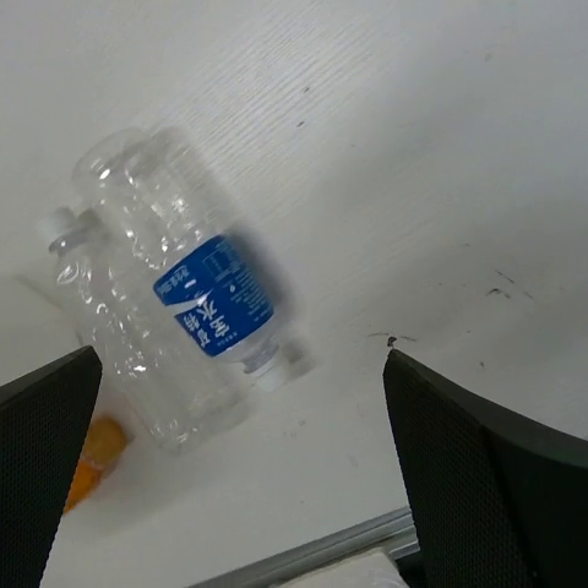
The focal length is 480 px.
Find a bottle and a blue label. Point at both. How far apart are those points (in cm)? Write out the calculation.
Bottle: at (181, 262), depth ≈ 32.4 cm
Blue label: at (217, 300), depth ≈ 32.3 cm
Offset in the image plane ≈ 3.5 cm
Depth offset = 32.4 − 32.3 = 0.1 cm
Distance = √(offset in the image plane² + depth offset²) = √(3.5² + 0.1²) = 3.5 cm
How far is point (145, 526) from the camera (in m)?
0.494
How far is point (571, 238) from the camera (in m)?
0.305
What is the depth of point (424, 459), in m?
0.110
